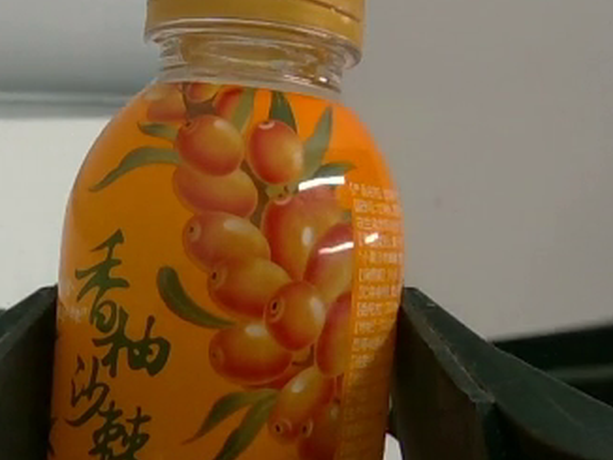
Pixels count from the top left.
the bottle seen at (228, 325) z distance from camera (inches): 4
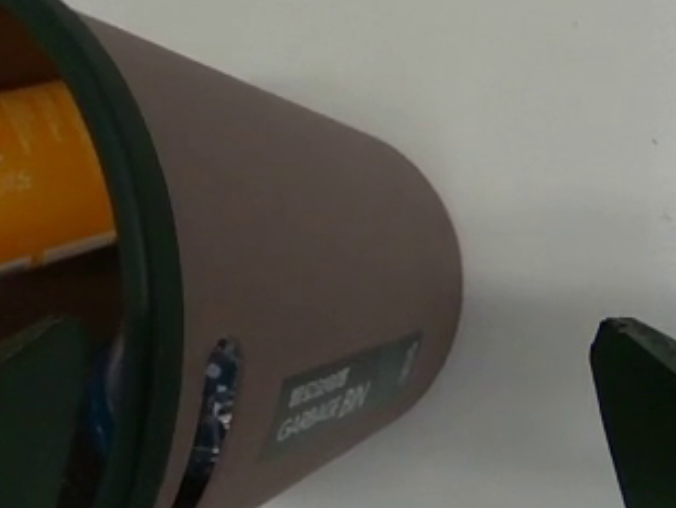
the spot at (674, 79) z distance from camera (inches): 14
